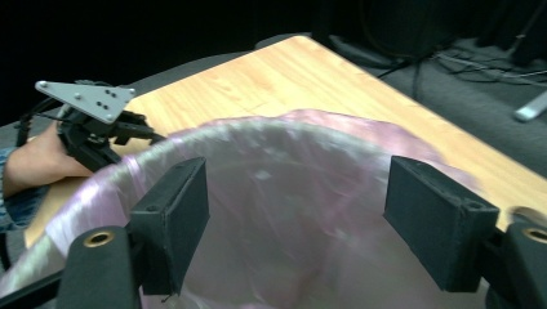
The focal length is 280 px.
Q: Which is the closer of the two, pixel [263, 72] or pixel [381, 57]?
A: pixel [263, 72]
Q: What's the camera's distance to pixel [235, 84], in meters?
A: approximately 0.54 metres
Q: Quick one: how much further out is pixel [308, 22] than pixel [93, 169], in meters?
A: approximately 1.29 metres
